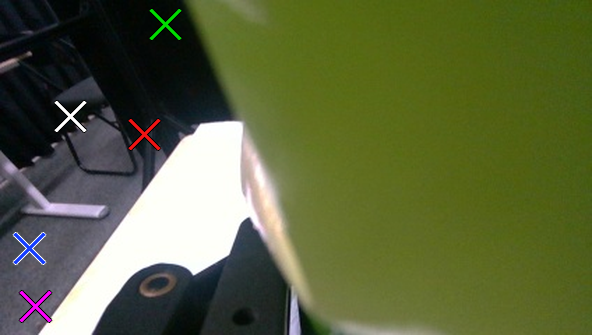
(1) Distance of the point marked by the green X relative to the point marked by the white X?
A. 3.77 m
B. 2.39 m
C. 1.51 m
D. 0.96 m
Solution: C.
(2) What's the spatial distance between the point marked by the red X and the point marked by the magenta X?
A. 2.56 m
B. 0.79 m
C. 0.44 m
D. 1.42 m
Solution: B.
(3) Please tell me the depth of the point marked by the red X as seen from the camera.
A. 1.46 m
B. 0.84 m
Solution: A.
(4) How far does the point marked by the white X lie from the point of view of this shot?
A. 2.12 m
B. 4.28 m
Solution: A.
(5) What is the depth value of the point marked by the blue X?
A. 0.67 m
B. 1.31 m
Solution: B.
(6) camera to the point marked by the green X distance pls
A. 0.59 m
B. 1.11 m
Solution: B.
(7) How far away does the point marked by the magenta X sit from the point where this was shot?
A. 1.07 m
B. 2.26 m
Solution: A.
